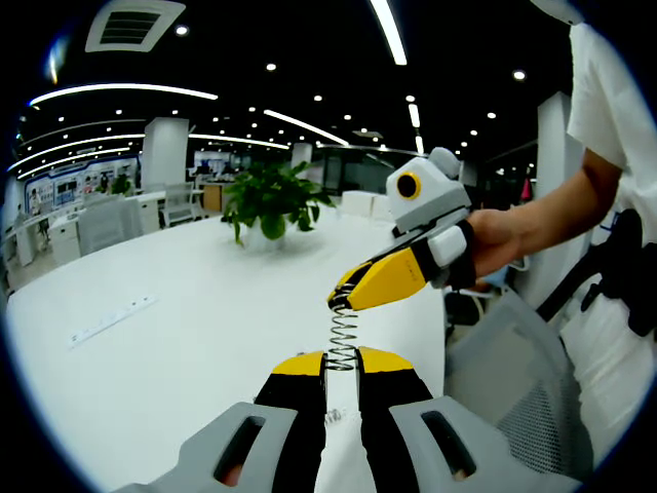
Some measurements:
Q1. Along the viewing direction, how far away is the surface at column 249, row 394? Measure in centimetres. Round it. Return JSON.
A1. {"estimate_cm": 23}

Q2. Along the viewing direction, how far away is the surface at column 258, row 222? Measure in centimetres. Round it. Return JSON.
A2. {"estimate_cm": 65}

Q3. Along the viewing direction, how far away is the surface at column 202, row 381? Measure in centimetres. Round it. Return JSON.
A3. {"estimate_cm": 22}

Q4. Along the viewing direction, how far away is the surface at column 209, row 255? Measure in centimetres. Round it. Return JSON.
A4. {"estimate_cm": 62}

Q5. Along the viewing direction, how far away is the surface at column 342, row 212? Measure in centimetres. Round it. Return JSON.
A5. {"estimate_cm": 155}

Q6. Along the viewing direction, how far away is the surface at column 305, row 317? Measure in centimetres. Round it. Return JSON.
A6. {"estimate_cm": 41}

